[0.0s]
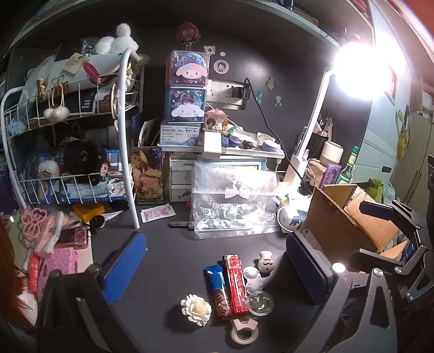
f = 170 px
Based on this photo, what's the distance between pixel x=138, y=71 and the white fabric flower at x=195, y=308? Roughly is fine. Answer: 54cm
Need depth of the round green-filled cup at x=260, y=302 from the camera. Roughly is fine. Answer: 21cm
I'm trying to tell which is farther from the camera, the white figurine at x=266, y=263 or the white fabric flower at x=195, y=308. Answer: The white figurine
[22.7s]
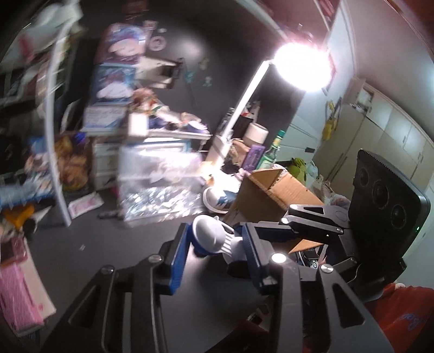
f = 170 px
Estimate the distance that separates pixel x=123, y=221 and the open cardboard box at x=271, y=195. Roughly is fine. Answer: 30cm
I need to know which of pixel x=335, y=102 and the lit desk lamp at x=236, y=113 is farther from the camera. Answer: Pixel x=335, y=102
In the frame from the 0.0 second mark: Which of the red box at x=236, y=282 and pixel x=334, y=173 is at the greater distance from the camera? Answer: Pixel x=334, y=173
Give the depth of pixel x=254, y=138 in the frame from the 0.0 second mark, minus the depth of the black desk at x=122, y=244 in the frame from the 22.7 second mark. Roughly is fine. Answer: 20cm
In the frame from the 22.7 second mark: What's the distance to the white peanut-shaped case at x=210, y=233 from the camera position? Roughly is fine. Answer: 11cm
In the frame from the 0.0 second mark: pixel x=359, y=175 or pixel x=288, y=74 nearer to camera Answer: Pixel x=288, y=74
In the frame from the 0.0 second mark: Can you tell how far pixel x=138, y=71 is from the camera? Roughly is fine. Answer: 34cm
